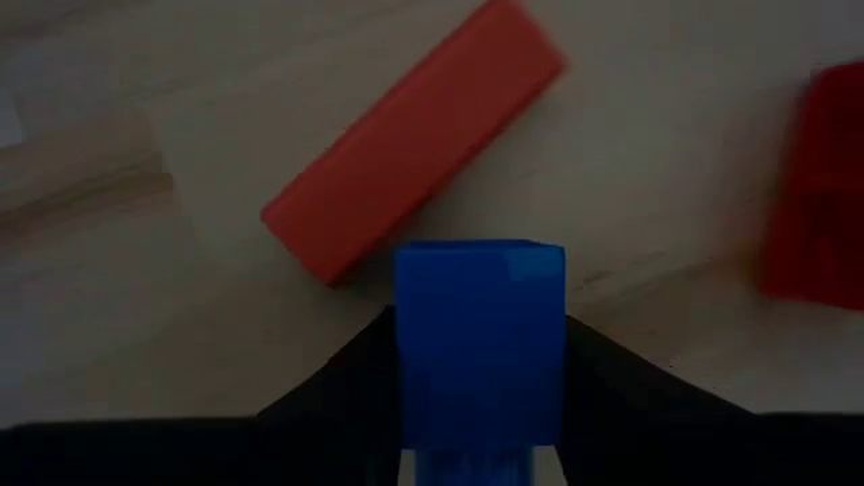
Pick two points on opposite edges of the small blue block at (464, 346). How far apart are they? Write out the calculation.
Real span ≈ 3.1 cm
Edges: (397, 346), (563, 346)
Span in pixels = 563 - 397 = 166 px
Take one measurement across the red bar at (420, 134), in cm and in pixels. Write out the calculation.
Real span ≈ 7.7 cm
Edges: (293, 253), (537, 25)
Span in pixels = √((537 - 293)² + (253 - 25)²) = 334 px
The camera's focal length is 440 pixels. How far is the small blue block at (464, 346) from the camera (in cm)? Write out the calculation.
Distance from the camera = focal length × real span / span in pixels = 440 × 3.1 / 166 = 8.2 cm
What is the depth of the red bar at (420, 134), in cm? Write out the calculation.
Distance from the camera = focal length × real span / span in pixels = 440 × 7.7 / 334 = 10.1 cm
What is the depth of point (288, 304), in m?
0.111
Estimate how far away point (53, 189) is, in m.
0.103
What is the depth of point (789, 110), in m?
0.125
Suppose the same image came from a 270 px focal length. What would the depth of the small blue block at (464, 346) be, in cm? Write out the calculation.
Distance from the camera = focal length × real span / span in pixels = 270 × 3.1 / 166 = 5.0 cm
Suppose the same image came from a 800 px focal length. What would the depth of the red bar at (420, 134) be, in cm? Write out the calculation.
Distance from the camera = focal length × real span / span in pixels = 800 × 7.7 / 334 = 18.4 cm
